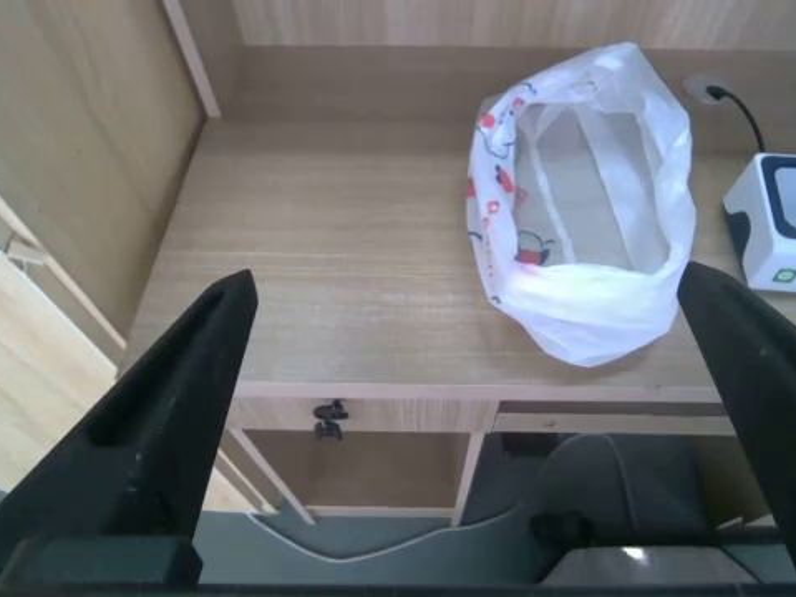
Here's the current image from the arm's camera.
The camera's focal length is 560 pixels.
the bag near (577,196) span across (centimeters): 19.0
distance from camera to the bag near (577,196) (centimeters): 53.4
